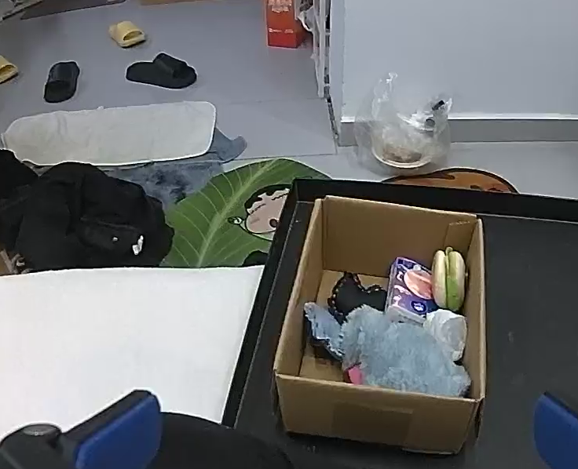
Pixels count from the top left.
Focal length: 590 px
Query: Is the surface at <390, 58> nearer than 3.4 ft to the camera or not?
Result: no
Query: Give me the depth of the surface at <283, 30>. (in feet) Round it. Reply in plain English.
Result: The surface at <283, 30> lies at roughly 6 ft from the camera.
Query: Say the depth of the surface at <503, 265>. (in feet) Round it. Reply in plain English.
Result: From where the picture was taken, the surface at <503, 265> is about 2 ft away.
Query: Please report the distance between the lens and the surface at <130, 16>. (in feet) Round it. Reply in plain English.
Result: From the viewpoint of this photo, the surface at <130, 16> is 8 ft away.
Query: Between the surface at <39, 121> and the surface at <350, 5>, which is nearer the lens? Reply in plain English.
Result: Between the surface at <350, 5> and the surface at <39, 121>, the lens is nearest to the surface at <350, 5>.
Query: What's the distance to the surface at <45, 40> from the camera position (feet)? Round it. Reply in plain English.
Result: The depth at the surface at <45, 40> is 7 ft.
